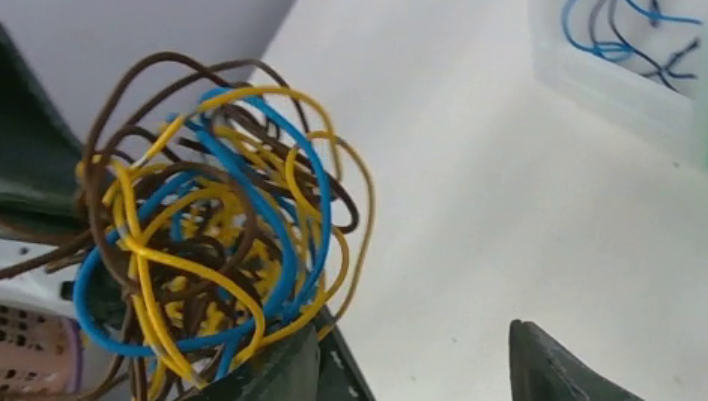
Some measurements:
Query: Please identify which of point x=448, y=83 and point x=176, y=227 is nearest the camera.
Result: point x=176, y=227
Query: What's the 3D distance point x=627, y=131 to point x=623, y=223 (centimetres)? Digits only.
Result: 5.1
Query: Find the distance between point x=623, y=223 and the camera. Report lengths in centimetres. Digits only.
Result: 31.5
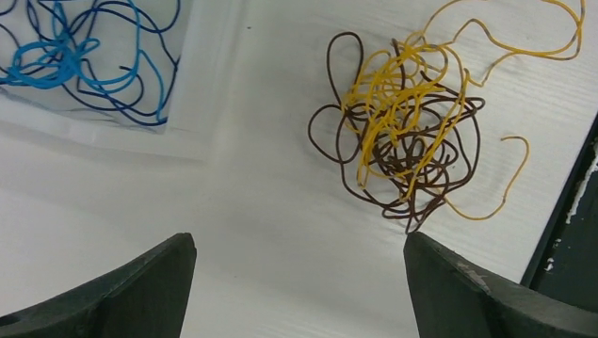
Query: What's the 3D distance point x=560, y=325 to point x=588, y=300 (centimetres)? Digits only.
Result: 25.3
Query: Find the distance between point x=107, y=30 and the camera. Report lengths in centimetres. Digits only.
Result: 25.8
